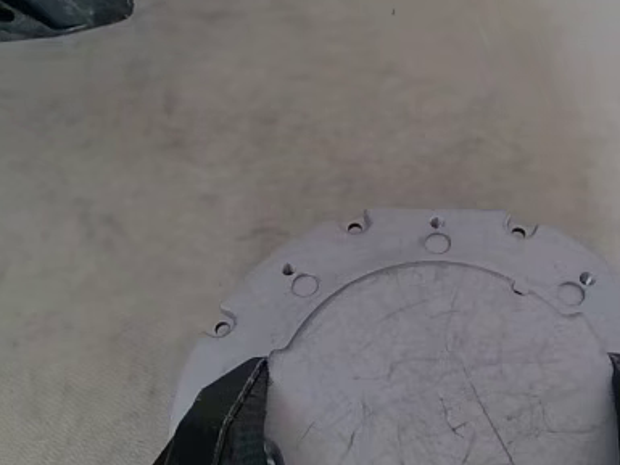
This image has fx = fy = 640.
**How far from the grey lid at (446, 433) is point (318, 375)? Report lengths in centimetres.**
2.3 cm.

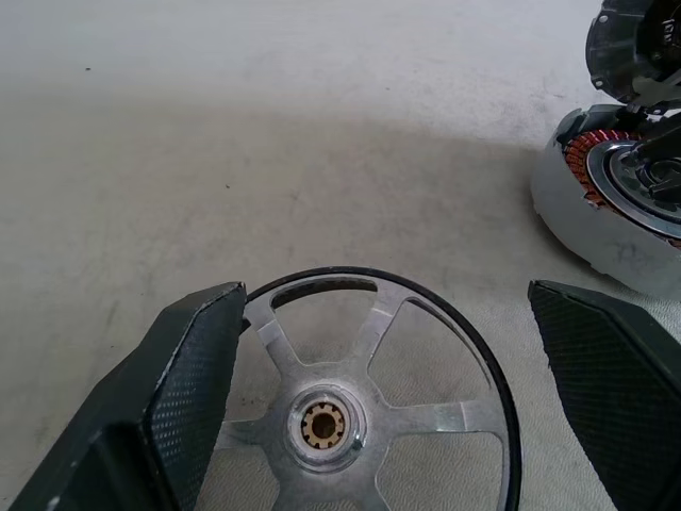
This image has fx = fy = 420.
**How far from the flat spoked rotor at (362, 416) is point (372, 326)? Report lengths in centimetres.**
2.2 cm.

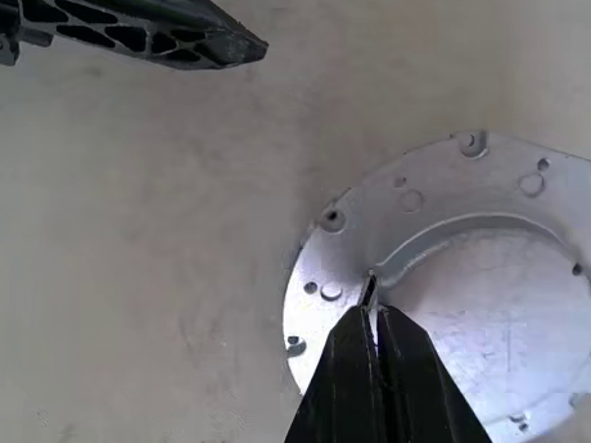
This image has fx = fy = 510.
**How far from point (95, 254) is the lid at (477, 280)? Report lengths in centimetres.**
16.4 cm.

